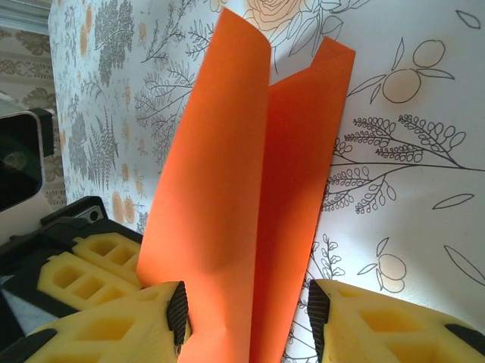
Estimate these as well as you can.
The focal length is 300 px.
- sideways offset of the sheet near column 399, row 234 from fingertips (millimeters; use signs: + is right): 51
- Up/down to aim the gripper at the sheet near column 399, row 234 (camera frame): up
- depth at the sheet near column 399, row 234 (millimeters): 98
